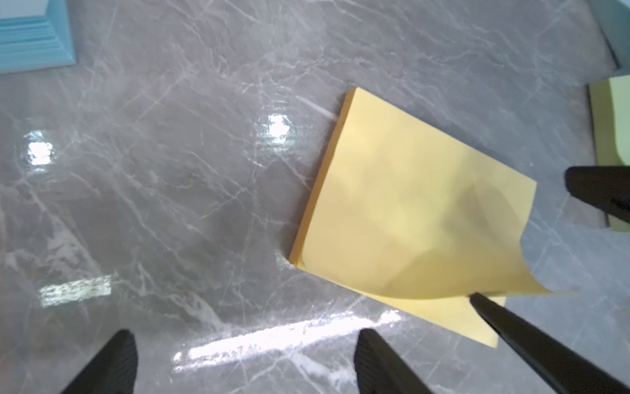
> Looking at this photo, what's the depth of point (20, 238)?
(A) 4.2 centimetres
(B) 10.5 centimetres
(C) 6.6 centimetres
(B) 10.5 centimetres
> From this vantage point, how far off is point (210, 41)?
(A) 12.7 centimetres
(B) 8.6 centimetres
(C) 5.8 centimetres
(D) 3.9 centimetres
(A) 12.7 centimetres
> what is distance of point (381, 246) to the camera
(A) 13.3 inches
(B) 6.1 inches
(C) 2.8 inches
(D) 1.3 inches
(B) 6.1 inches
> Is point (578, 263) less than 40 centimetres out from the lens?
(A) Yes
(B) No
(A) Yes
